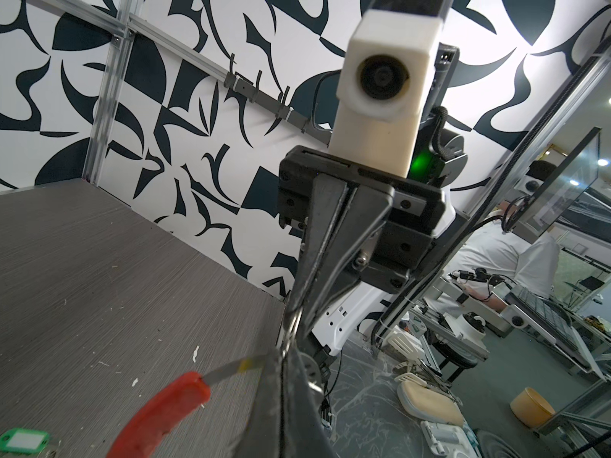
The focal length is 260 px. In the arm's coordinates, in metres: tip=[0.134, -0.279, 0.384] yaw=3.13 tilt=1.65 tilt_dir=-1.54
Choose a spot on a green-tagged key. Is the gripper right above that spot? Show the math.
Green-tagged key: pixel (23, 440)
Spot straight below the gripper: below the picture
Gap right in the picture: about -0.156 m
Gap up in the picture: about 0.128 m
Picture right, in the arm's axes = (cos(yaw), sin(yaw)) = (cos(3.13), sin(3.13)) = (-1.000, 0.012)
Picture up, in the arm's axes = (-sin(yaw), cos(yaw)) = (-0.012, -1.000)
Move = gap right * picture right + gap up * picture up = -0.156 * (-1.000, 0.012) + 0.128 * (-0.012, -1.000) = (0.154, -0.130) m
New position = tip + move = (0.134, -0.279) + (0.154, -0.130) = (0.288, -0.409) m
Distance to move = sqrt(0.154^2 + (-0.130)^2) = 0.202 m
Lined up (within 0.02 m)? 0.202 >= 0.02, so no
